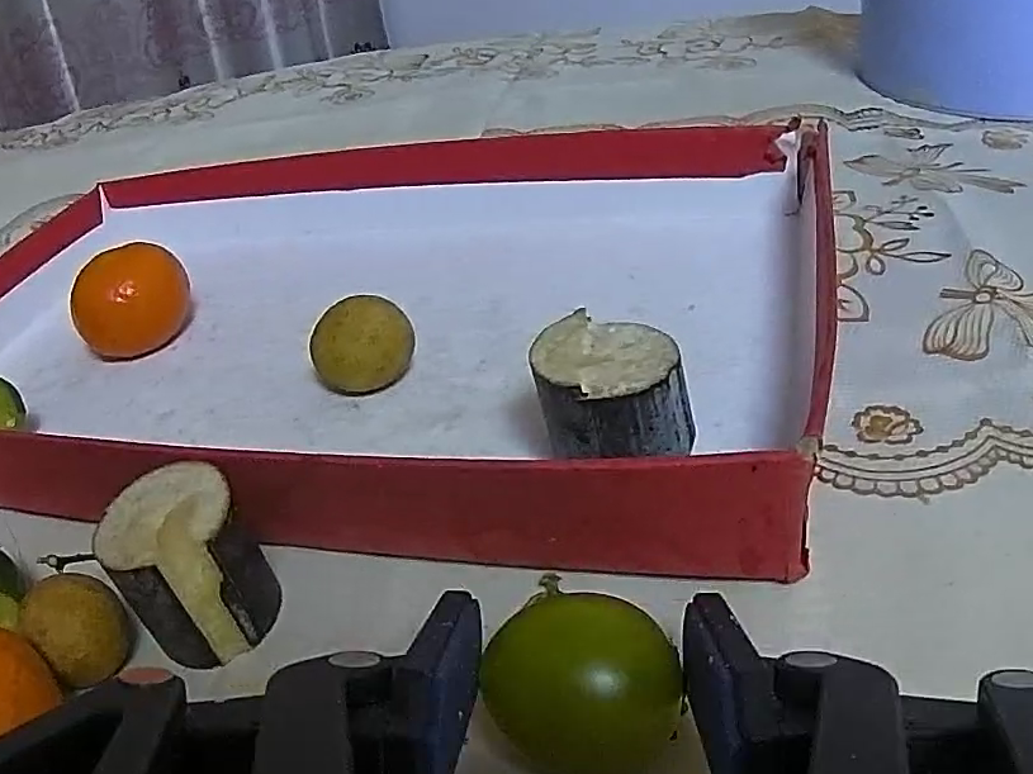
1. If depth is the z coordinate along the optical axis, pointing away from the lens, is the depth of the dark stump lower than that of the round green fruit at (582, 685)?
no
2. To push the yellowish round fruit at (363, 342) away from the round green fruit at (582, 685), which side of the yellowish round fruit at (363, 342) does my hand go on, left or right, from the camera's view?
right
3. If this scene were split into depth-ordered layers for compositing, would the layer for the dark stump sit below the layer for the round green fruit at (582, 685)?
yes
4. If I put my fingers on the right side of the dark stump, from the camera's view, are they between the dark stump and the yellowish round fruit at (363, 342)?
no
